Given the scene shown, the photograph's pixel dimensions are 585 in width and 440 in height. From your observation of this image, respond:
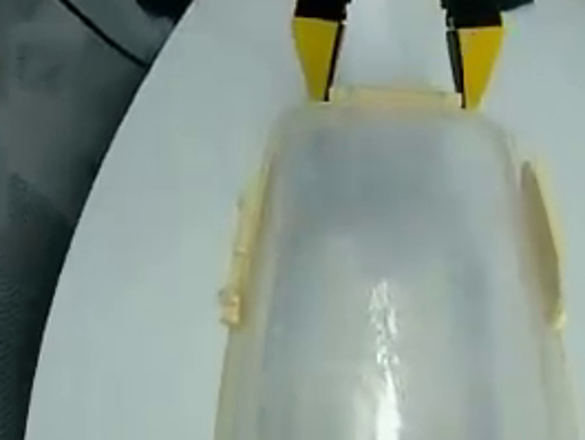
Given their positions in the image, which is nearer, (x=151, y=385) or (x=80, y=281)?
(x=151, y=385)

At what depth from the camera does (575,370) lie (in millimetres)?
215

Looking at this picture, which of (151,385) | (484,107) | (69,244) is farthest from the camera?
(484,107)

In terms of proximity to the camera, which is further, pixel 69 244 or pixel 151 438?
pixel 69 244

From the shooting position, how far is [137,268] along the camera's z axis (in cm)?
27.8

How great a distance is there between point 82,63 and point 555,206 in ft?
1.30

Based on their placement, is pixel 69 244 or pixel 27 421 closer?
pixel 27 421

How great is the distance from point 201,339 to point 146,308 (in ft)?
0.14

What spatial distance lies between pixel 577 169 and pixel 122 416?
13.85 inches

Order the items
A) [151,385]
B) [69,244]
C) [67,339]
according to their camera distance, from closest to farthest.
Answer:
[151,385] < [67,339] < [69,244]

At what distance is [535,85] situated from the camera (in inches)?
14.61

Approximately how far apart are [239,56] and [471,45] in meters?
0.26

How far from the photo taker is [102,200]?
0.32 metres

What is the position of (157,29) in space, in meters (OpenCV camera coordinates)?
(-0.153, -0.207, 0.462)

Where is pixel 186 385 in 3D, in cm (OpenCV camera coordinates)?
(-5.9, 8.4, 23.2)

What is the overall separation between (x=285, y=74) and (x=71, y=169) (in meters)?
0.19

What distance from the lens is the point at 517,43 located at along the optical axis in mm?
417

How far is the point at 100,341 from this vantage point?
0.25 meters

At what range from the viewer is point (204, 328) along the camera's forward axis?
0.823 ft

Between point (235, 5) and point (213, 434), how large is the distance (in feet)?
1.41

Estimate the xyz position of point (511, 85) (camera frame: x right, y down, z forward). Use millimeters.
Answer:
(186, -127, 370)

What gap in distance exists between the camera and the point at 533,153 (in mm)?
317

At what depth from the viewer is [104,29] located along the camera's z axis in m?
0.39
